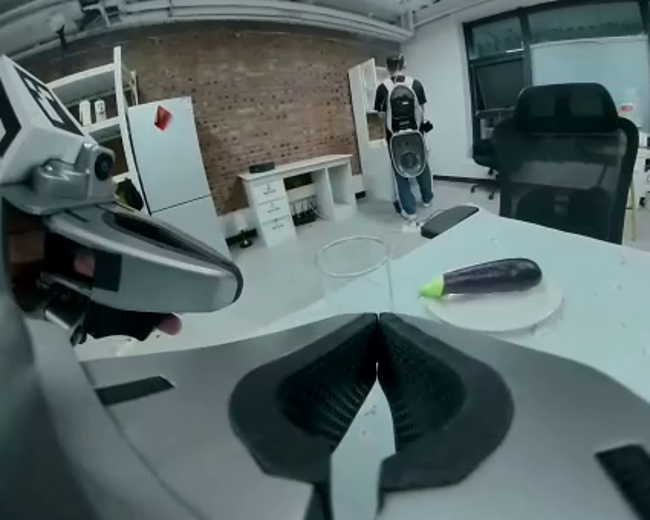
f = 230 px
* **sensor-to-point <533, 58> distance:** 148 centimeters
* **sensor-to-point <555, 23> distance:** 96 centimeters
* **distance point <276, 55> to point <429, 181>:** 249 centimeters
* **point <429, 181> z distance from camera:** 240 centimeters
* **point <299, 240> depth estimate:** 252 centimeters
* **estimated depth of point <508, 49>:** 168 centimeters
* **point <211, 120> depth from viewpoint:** 225 centimeters
